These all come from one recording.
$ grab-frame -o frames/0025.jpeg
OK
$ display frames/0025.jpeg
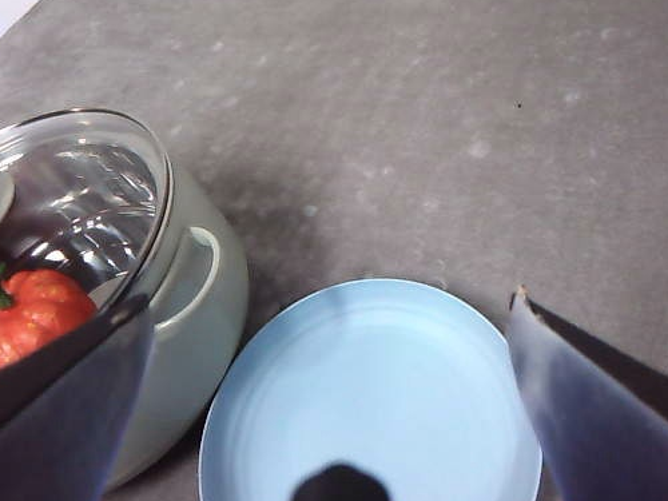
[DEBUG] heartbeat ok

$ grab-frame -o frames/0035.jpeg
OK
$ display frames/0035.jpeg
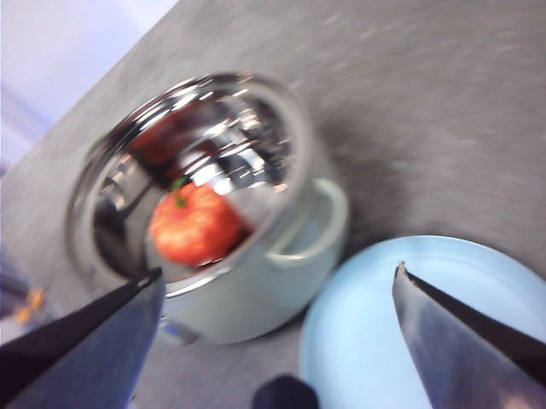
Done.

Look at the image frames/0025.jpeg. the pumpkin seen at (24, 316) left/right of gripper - left
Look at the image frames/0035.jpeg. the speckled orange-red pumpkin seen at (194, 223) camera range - 13.2 in
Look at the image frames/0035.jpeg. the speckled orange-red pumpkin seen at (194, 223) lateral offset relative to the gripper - 2.9 in to the left
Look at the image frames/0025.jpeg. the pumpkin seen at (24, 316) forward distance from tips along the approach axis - 8.0 in
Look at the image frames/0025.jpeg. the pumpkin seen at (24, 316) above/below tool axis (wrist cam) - 5.2 in down
